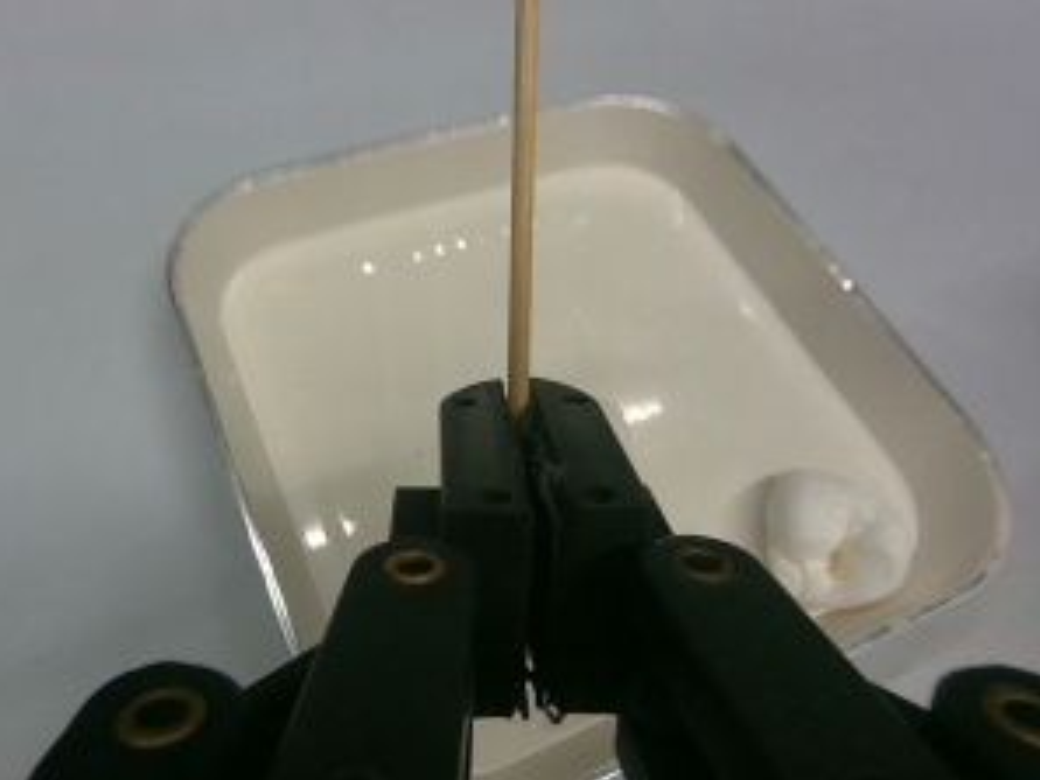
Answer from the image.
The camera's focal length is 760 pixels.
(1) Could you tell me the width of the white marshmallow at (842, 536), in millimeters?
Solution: 29 millimeters
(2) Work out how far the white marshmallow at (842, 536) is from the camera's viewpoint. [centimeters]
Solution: 15.5 centimeters
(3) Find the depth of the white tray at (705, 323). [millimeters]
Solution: 195 millimeters
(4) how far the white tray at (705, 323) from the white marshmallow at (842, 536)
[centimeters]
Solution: 6.5 centimeters
